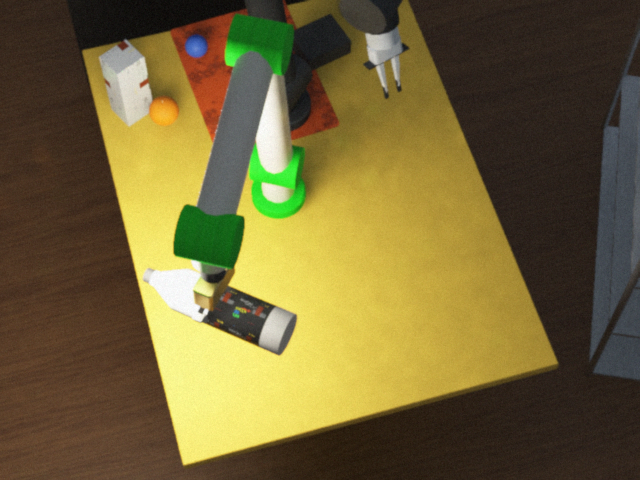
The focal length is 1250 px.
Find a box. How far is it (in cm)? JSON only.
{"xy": [126, 82], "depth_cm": 290.9}
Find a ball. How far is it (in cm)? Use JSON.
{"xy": [196, 46], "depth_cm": 310.2}
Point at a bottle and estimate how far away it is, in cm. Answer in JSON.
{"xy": [229, 310], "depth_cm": 239.6}
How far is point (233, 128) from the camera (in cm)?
225.0
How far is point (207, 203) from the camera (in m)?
2.22
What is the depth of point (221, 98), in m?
3.09
